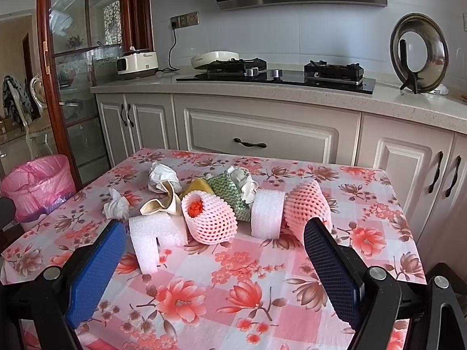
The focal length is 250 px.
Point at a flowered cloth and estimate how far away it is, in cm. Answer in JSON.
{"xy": [234, 326], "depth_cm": 26.3}
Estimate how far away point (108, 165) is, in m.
1.813
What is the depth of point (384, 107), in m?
0.513
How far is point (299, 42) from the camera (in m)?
1.107
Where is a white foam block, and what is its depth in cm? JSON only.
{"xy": [268, 200], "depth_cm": 40.3}
